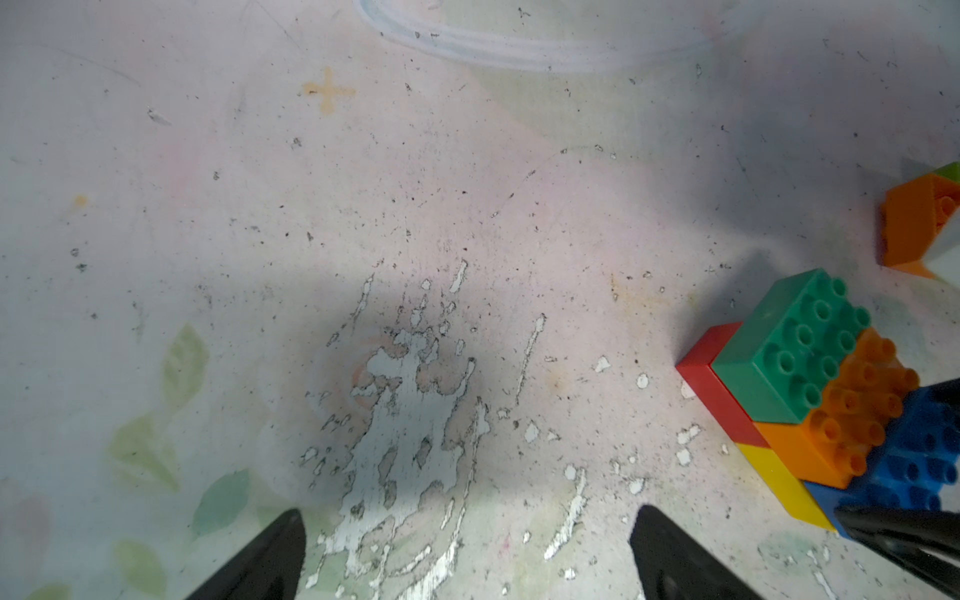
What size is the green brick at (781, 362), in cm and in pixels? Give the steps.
True size ≈ 6.7 cm
Endpoints: (745, 410), (844, 282)
Apparent size = √((844 − 745)² + (410 − 282)²) = 162 px
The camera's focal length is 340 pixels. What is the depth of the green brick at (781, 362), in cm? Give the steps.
Distance = focal length × true size ÷ apparent size = 340 × 6.7 ÷ 162 = 14.1 cm
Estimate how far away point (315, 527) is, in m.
0.138
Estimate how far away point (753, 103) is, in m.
0.205
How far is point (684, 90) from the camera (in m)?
0.198
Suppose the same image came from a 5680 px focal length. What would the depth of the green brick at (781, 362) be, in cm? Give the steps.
Distance = focal length × true size ÷ apparent size = 5680 × 6.7 ÷ 162 = 234.9 cm
